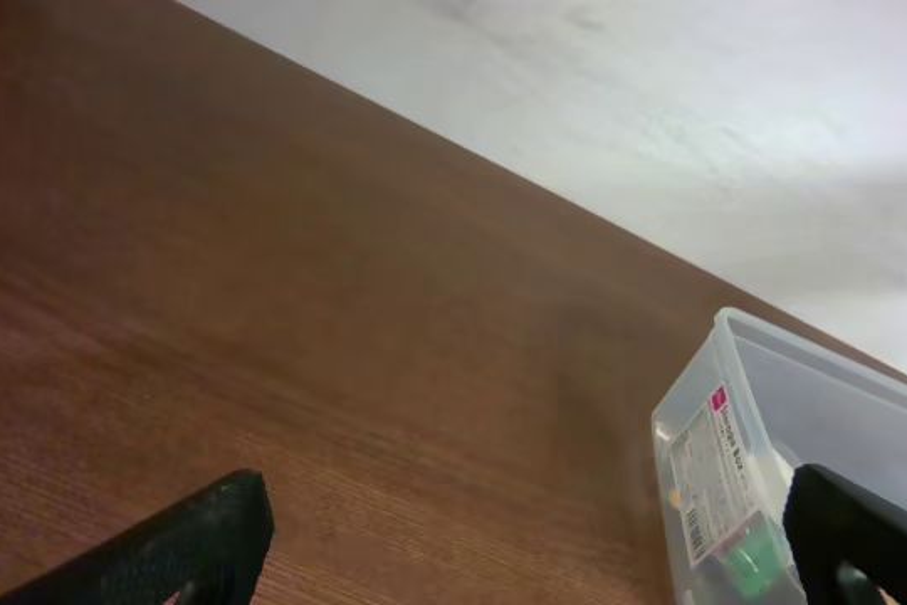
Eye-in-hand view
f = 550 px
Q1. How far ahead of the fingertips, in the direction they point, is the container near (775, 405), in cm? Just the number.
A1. 24.5

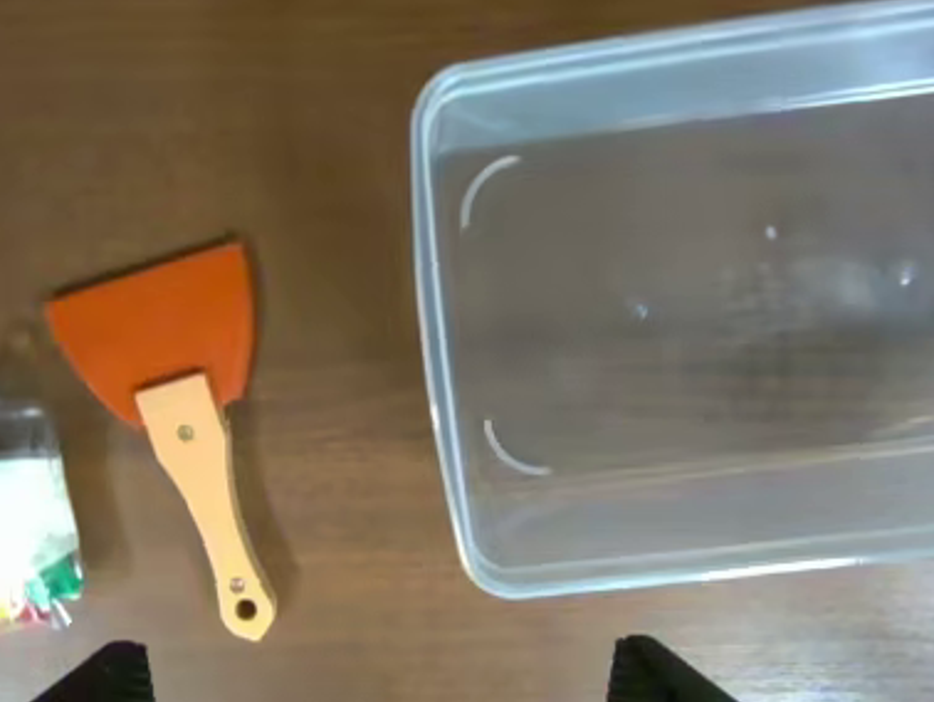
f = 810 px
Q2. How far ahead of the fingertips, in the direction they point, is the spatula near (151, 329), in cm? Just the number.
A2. 27.4

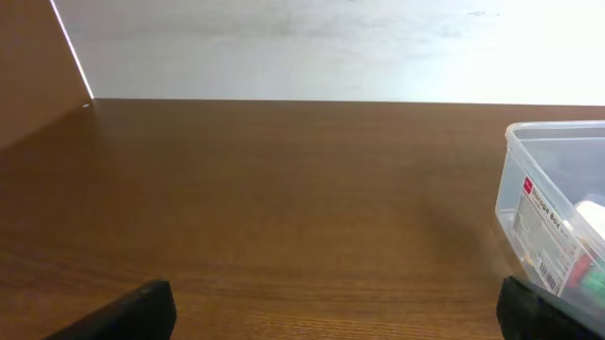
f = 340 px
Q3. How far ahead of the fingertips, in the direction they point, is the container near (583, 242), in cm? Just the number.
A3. 11.0

